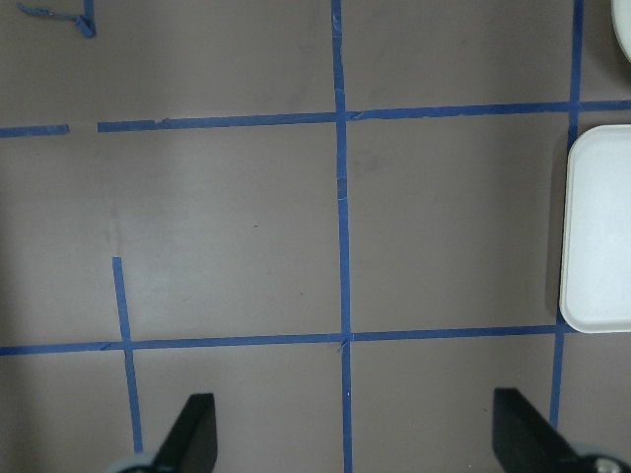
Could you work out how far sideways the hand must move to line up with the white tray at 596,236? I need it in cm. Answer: right by 28.6 cm
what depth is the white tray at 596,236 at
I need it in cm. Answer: about 48.9 cm
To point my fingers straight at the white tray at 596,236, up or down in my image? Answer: up
